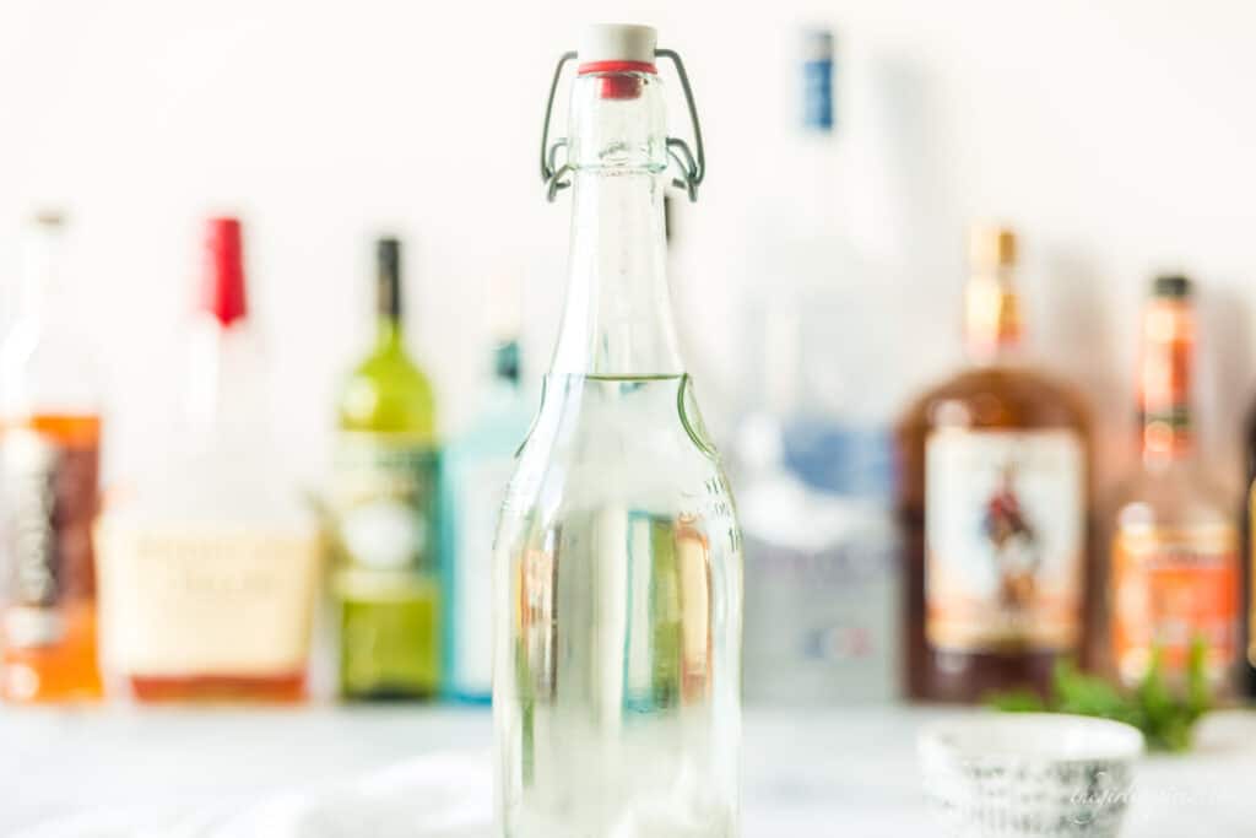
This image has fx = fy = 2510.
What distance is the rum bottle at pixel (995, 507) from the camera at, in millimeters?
Approx. 1257 mm.

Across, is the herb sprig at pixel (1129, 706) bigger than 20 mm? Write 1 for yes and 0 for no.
1

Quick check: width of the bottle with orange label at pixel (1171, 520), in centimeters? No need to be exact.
Approx. 6 cm.

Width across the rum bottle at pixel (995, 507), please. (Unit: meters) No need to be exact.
Approx. 0.09 m.

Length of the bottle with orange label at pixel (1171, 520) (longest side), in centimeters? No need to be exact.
Approx. 20 cm.

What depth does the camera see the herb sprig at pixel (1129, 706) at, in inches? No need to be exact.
Approx. 47 in.

